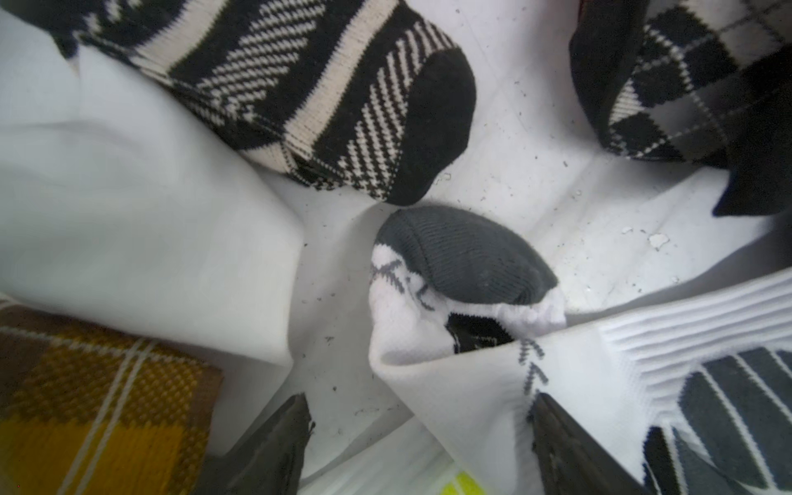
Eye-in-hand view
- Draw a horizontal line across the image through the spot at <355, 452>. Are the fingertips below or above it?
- above
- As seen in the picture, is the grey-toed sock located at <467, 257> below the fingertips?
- no
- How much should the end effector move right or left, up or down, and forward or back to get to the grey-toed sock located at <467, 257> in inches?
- right 0.8 inches; up 1.5 inches; forward 1.1 inches
